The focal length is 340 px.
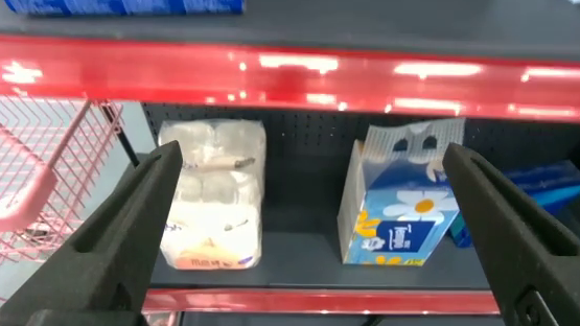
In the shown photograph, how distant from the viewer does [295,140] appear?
0.68 metres

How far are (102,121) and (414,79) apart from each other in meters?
0.54

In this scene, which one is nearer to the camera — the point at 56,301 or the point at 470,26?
the point at 56,301

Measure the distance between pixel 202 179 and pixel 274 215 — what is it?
7.26 inches

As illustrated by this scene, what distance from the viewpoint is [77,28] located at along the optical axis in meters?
0.23

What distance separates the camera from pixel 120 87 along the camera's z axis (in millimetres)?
227

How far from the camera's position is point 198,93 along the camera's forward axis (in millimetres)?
228

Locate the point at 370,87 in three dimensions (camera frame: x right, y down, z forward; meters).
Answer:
(0.053, -0.050, 0.229)

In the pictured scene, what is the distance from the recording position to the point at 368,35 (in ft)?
0.77

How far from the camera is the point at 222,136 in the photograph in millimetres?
521

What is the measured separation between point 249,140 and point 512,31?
1.174 ft

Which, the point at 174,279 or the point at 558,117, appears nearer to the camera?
the point at 558,117

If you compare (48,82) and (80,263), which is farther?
(48,82)

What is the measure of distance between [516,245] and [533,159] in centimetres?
77.1

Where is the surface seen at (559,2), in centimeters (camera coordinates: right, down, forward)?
(22.7, -13.5, 29.1)

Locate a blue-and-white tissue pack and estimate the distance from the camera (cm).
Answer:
(401, 203), 43.9 cm

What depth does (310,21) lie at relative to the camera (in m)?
0.24

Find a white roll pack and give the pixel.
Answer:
(213, 190)

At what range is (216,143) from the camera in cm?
51.7
